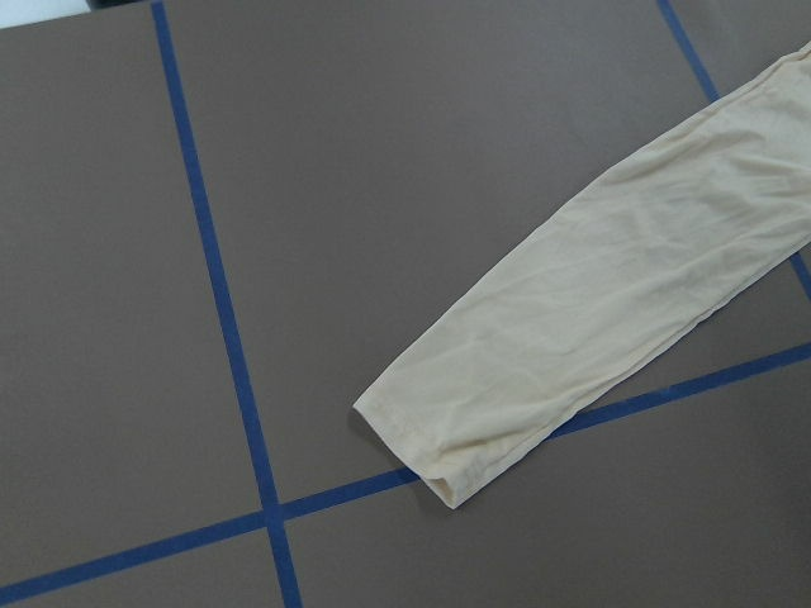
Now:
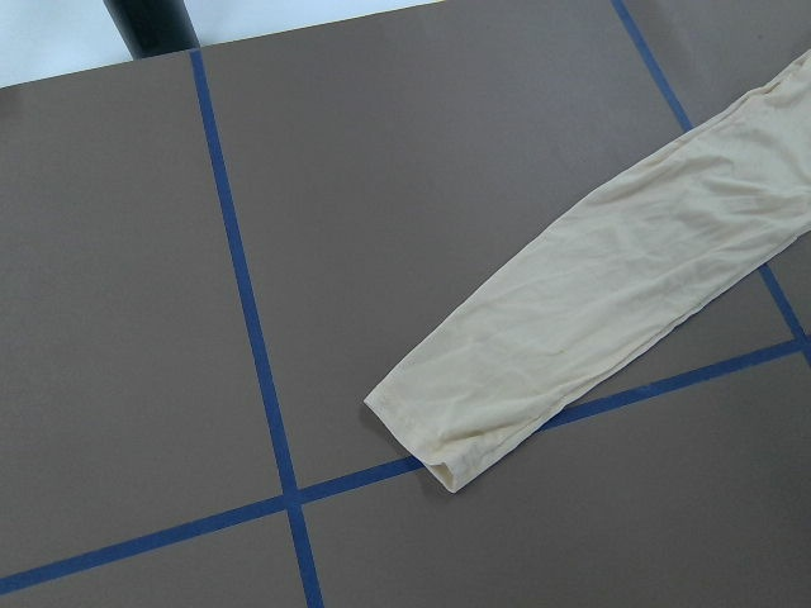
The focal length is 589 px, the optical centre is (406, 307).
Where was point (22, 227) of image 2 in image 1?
out of view
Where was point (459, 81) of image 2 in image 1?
[462, 40]
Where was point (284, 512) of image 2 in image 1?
[264, 529]
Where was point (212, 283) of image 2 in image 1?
[181, 270]
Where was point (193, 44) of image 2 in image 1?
out of view
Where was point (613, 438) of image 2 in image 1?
[628, 447]
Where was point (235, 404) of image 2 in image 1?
[208, 409]
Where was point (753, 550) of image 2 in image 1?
[776, 570]
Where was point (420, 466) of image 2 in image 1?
[415, 479]
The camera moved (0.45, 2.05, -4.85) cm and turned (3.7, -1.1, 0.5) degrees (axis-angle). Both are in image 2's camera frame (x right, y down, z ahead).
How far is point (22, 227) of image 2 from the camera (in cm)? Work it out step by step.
Same point in image 1: out of view, so can't triangulate
Estimated depth ≈ 46.0 cm
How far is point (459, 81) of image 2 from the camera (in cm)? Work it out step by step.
Same point in image 1: (462, 40)
Lens distortion: small
Corrected for the turn = (462, 40) rotated by (-3.7, 1.1, -0.5) degrees = (470, 84)
Parallax in x = 470 − 459 = 11 px
Pixels from centre = 470 − 406 = 64 px
Depth = (focal length × move right − pixels from centre × move ahead) / parallax = (589 × 0.45 − 64 × (-4.85)) / 11 = (265.05 − (-310.4)) / 11 = 575.45 / 11 = 52.3 cm
